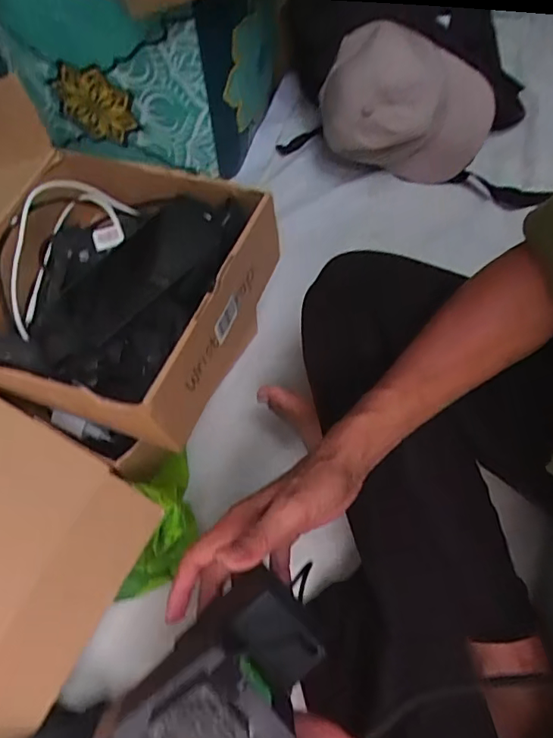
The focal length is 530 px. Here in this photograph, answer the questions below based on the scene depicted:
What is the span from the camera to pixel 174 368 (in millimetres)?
440

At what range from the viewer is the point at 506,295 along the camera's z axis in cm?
40.7

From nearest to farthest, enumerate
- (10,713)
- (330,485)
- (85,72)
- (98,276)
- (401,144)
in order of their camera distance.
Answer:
(330,485) → (10,713) → (98,276) → (85,72) → (401,144)

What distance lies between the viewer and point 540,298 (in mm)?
408

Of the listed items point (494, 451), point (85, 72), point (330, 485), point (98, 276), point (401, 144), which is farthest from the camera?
point (401, 144)

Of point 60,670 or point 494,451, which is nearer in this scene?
point 60,670

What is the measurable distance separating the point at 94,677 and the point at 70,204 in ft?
1.57

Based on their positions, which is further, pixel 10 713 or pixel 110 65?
pixel 110 65

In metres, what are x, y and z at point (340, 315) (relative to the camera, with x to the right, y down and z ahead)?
(0.066, -0.055, 0.547)

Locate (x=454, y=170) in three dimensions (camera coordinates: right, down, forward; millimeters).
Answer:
(296, -329, 880)

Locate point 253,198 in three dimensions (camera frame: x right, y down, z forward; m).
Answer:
(-0.024, -0.178, 0.553)

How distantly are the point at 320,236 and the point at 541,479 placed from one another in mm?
473

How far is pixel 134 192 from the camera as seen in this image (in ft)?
1.96

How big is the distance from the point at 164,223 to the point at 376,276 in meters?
0.23

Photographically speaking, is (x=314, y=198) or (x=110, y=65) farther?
(x=314, y=198)

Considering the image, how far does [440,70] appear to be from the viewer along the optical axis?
2.519 feet

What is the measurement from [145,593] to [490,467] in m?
0.37

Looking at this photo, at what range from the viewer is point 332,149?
84.0 centimetres

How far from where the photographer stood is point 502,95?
808 millimetres

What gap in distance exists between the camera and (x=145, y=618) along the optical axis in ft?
1.74

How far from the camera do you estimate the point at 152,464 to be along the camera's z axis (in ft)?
1.79

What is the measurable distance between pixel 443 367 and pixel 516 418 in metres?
0.15

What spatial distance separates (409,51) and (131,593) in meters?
0.79
